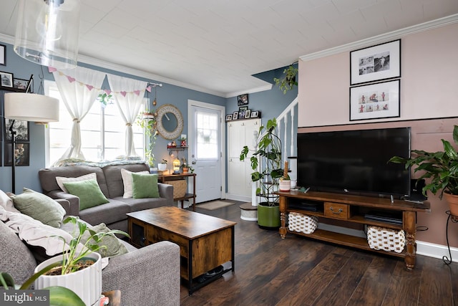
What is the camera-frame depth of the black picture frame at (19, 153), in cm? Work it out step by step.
Opposite edges: (4, 154), (29, 154)
Physical size across the line of sight ≈ 32.5 cm
Size in pixels = 29 − 4 = 25 px
Focal length ≈ 240 px
Depth = focal length × physical size ÷ size in pixels = 240 × 32.5 ÷ 25 = 312.0 cm
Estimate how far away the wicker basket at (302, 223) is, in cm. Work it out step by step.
Opposite edges: (288, 221), (317, 226)
Physical size across the line of sight ≈ 39.1 cm
Size in pixels = √((317 − 288)² + (226 − 221)²) = 29 px
Depth = focal length × physical size ÷ size in pixels = 240 × 39.1 ÷ 29 = 323.6 cm
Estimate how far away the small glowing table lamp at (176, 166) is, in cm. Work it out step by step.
Opposite edges: (176, 157), (176, 173)
Physical size across the line of sight ≈ 31.0 cm
Size in pixels = 173 − 157 = 16 px
Depth = focal length × physical size ÷ size in pixels = 240 × 31.0 ÷ 16 = 465.0 cm
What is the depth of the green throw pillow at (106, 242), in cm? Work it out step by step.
Opposite edges: (90, 226), (120, 255)
Physical size across the line of sight ≈ 22.9 cm
Size in pixels = √((120 − 90)² + (255 − 226)²) = 42 px
Depth = focal length × physical size ÷ size in pixels = 240 × 22.9 ÷ 42 = 130.9 cm
